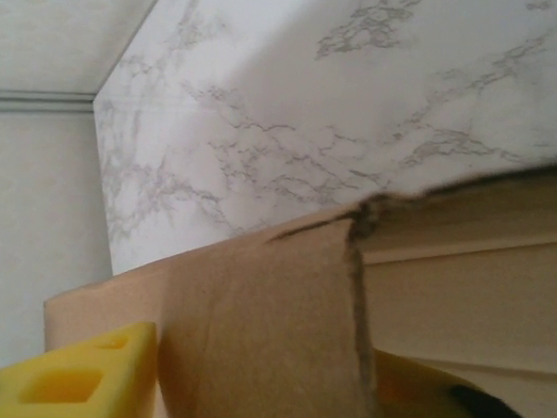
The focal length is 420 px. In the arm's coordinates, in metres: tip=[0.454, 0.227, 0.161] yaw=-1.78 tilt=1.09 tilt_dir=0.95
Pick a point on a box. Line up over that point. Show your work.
Box: pixel (443, 276)
Spot straight below the gripper: (541, 263)
Error right in the image ≈ -0.039 m
Error up in the image ≈ -0.015 m
Image right, in the arm's axes = (cos(yaw), sin(yaw)) = (cos(-1.78), sin(-1.78)) = (-0.208, -0.978)
Image up, in the arm's axes = (-sin(yaw), cos(yaw)) = (0.978, -0.208)
Move = error right * image right + error up * image up = -0.039 * (-0.208, -0.978) + (-0.015) * (0.978, -0.208) = (-0.007, 0.041) m
New position = tip + move = (0.454, 0.227) + (-0.007, 0.041) = (0.447, 0.268) m
Length of the move = sqrt((-0.007)^2 + 0.041^2) = 0.042 m
Already lined up (within 0.02 m)? 0.042 >= 0.02, so no
